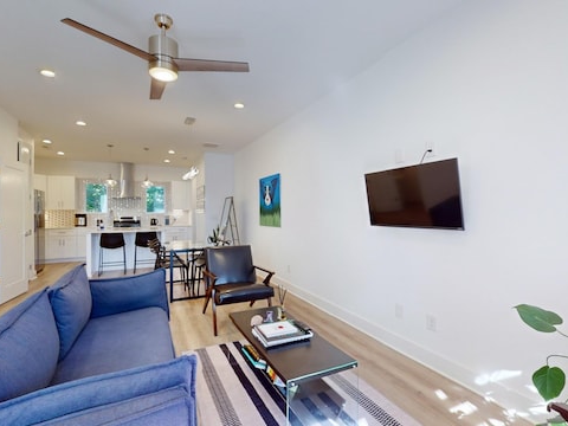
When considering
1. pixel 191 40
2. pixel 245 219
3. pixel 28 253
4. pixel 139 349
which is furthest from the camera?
pixel 245 219

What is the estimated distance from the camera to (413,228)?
261 centimetres

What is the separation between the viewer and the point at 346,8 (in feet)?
7.28

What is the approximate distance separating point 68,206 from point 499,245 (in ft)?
28.9

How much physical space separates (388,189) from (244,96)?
7.14ft

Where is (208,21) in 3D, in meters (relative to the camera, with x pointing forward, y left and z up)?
(2.29, 0.59, 1.50)

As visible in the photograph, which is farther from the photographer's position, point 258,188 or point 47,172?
point 47,172

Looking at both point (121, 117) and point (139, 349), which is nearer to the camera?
point (139, 349)

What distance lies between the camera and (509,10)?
196 cm

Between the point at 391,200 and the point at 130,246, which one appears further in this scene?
the point at 130,246

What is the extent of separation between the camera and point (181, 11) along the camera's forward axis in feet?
7.07

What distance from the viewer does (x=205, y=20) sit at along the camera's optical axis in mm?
2282

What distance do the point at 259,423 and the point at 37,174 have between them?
28.2 feet

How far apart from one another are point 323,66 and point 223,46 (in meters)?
1.04

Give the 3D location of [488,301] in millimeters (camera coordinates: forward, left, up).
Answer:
(2081, -1388, -601)

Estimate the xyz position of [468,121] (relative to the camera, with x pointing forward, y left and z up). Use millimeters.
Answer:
(2188, -1320, 662)

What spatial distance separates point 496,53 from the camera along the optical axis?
203 cm

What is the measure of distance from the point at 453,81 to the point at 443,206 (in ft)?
3.13

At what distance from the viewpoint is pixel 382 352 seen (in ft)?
8.80

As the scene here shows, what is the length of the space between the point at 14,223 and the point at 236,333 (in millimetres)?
3854

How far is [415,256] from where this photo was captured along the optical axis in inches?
102

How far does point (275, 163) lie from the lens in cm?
505

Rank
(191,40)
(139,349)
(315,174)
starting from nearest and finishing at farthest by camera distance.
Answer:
(139,349)
(191,40)
(315,174)
